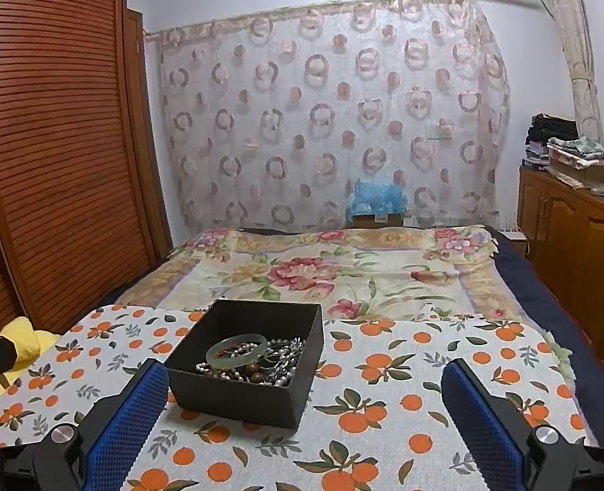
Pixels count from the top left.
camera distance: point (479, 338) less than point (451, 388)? Nope
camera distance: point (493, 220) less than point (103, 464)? Nope
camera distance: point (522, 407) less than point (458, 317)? Yep
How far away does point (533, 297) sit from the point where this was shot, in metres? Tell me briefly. Somewhere near 0.879m.
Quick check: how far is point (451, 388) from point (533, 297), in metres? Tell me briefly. 1.046m or so.
